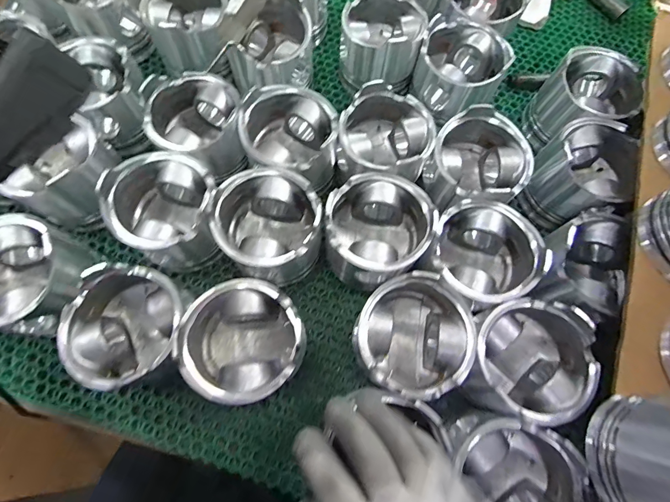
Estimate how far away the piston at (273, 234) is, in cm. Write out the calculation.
Endpoints: (280, 168), (280, 286)
True span ≈ 11.2 cm
Apparent span = 286 - 168 = 118 px
Focal length ≈ 360 px
Distance = focal length · true span / apparent span = 360 · 11.2 / 118 = 34.2 cm
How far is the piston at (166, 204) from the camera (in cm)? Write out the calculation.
Endpoints: (96, 190), (215, 190)
True span ≈ 11.2 cm
Apparent span = 215 - 96 = 119 px
Distance = focal length · true span / apparent span = 360 · 11.2 / 119 = 33.9 cm
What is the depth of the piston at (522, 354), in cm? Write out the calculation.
Endpoints: (477, 340), (600, 378)
True span ≈ 10.8 cm
Apparent span = √((600 - 477)² + (378 - 340)²) = 129 px
Distance = focal length · true span / apparent span = 360 · 10.8 / 129 = 30.1 cm
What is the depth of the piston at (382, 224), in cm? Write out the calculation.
Endpoints: (371, 172), (371, 291)
True span ≈ 11.3 cm
Apparent span = 291 - 172 = 119 px
Distance = focal length · true span / apparent span = 360 · 11.3 / 119 = 34.2 cm
